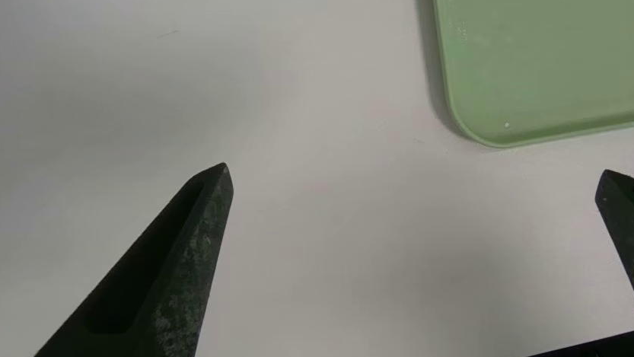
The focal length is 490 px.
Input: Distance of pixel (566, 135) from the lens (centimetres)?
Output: Approx. 28.5 cm
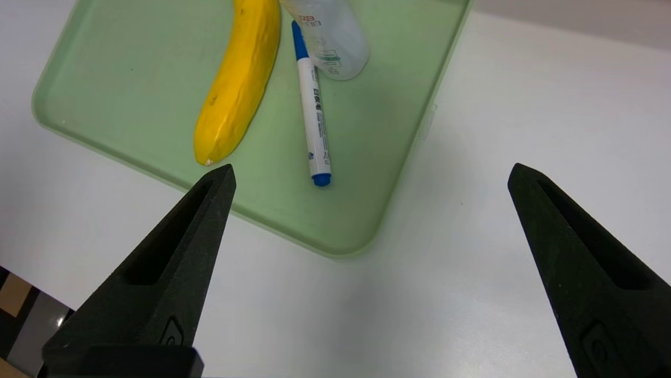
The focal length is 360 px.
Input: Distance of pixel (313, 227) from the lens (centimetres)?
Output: Approx. 28.9 cm
